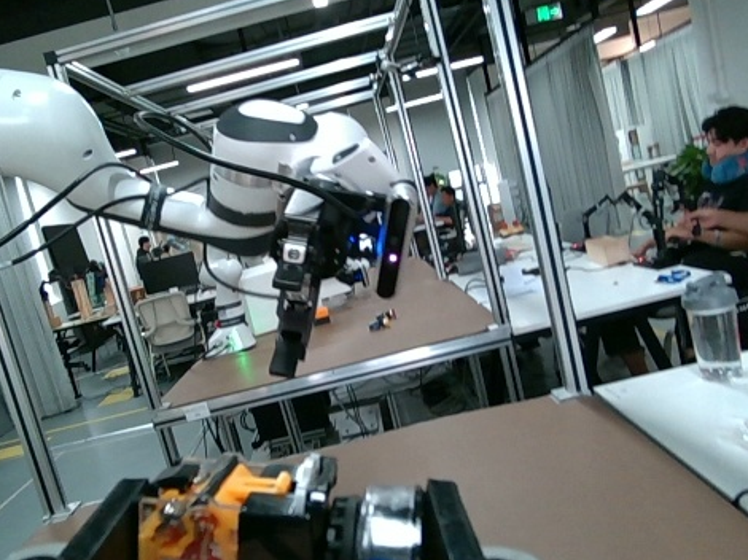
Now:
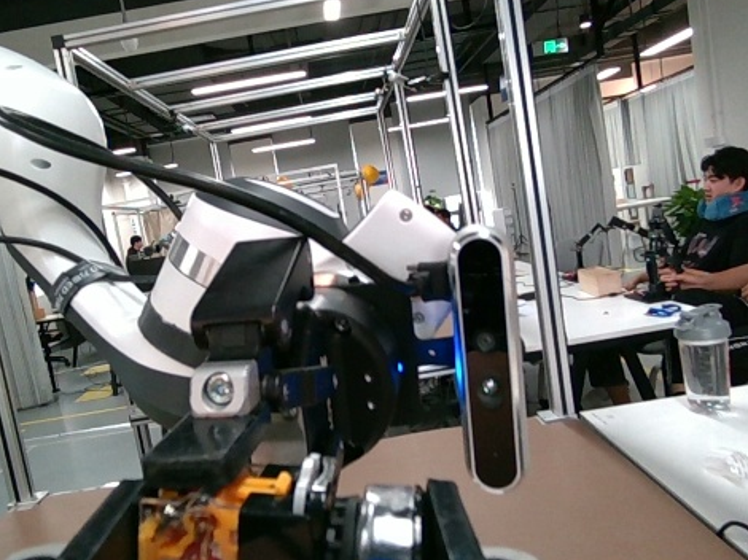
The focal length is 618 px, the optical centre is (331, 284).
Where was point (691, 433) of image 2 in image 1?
[704, 402]
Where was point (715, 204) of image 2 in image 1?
[721, 167]
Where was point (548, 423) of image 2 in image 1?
[562, 402]
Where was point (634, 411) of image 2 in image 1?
[647, 383]
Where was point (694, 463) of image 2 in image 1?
[708, 433]
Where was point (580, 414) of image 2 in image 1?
[593, 390]
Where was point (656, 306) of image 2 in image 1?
[665, 272]
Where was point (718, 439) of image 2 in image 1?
[731, 407]
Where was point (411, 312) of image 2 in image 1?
moved
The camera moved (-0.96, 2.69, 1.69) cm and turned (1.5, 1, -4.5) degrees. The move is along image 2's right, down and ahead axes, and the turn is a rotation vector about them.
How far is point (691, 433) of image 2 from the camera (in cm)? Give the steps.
In image 1: (704, 402)
Lens distortion: small
Corrected for the turn = (704, 402) rotated by (-1.5, -1, 4.5) degrees = (681, 446)
Shift in y = 446 - 433 = 13 px
Pixels from centre = 446 - 284 = 162 px
Depth = (focal length * move down - pixels from centre * move ahead) / shift = (618 * 2.69 - 162 * 1.69) / 13 = (1662.42 - 273.78) / 13 = 1388.64 / 13 = 106.8 cm
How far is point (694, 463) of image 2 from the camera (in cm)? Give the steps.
In image 1: (708, 433)
Lens distortion: small
Corrected for the turn = (708, 433) rotated by (-1.5, -1, 4.5) degrees = (683, 477)
Shift in y = 477 - 463 = 14 px
Pixels from centre = 477 - 284 = 193 px
Depth = (focal length * move down - pixels from centre * move ahead) / shift = (618 * 2.69 - 193 * 1.69) / 14 = (1662.42 - 326.17) / 14 = 1336.25 / 14 = 95.4 cm
